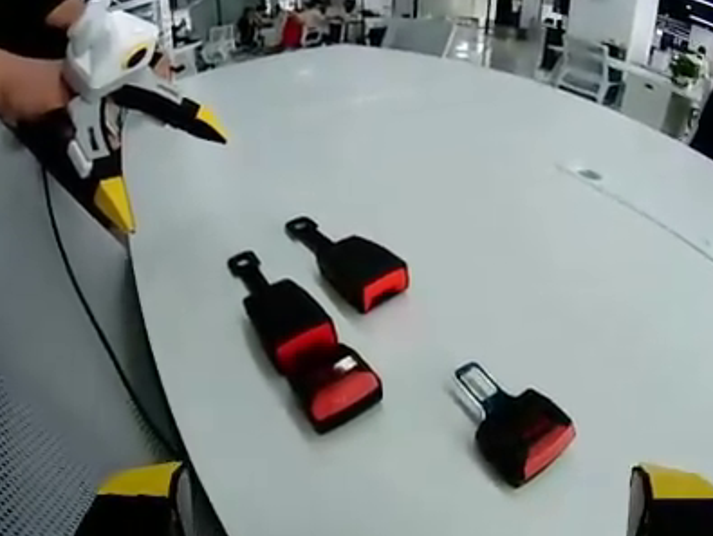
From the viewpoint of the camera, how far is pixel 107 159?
27.2 centimetres

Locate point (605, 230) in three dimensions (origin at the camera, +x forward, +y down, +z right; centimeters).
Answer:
(42.6, -6.0, 32.4)

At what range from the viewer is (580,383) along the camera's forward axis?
247 millimetres

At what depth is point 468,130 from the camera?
0.662 meters

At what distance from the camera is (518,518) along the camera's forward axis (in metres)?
0.174

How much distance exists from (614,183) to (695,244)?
17.4cm

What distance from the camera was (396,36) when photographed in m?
1.512

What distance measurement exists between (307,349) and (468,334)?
12.7 centimetres

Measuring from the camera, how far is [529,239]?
1.317 ft

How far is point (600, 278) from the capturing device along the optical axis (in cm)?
34.7

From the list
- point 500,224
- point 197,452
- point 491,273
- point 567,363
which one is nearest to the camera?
point 197,452

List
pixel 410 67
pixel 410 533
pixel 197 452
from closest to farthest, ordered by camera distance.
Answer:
pixel 410 533 → pixel 197 452 → pixel 410 67

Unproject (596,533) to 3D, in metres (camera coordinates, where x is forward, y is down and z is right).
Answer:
(0.157, 0.160, 0.145)

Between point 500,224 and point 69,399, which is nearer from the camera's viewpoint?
point 69,399

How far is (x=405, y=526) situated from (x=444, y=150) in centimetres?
54.3

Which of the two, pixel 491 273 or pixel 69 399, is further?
pixel 491 273

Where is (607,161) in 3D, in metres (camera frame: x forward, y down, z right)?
(0.592, -0.218, 0.463)

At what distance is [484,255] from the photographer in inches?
14.74

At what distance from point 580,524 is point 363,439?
152 mm

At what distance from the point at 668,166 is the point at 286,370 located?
0.880m

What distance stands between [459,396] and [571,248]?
0.254 metres

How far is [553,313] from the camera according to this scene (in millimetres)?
307
